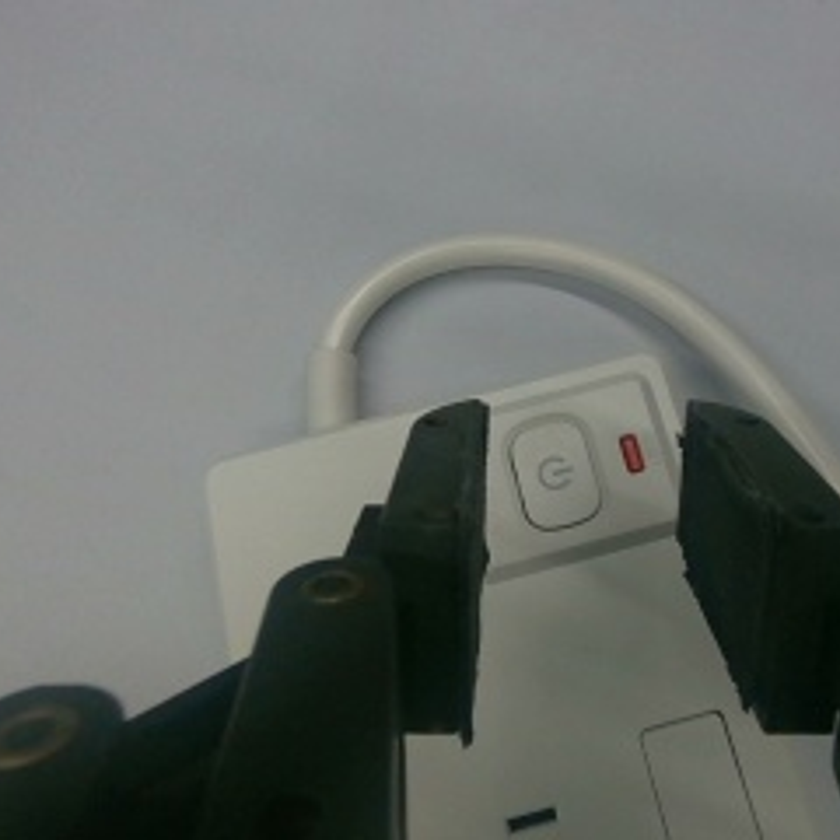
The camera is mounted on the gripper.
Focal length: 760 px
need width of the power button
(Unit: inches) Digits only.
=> 0.5
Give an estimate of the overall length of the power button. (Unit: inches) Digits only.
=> 0.7
